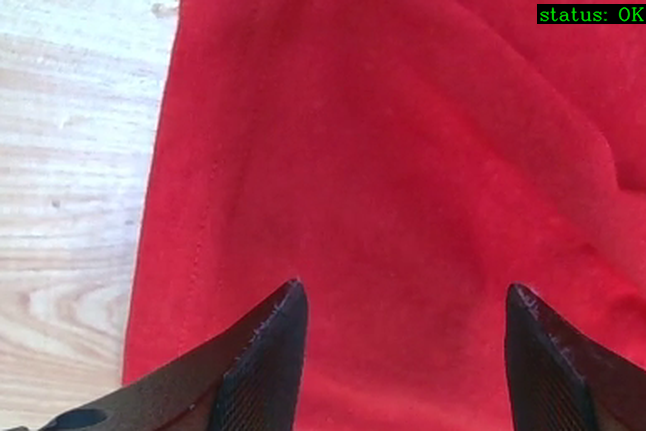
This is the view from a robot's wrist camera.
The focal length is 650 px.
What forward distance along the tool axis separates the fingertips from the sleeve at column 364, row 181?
1.1 inches
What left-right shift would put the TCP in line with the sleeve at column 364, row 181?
left 0.4 inches
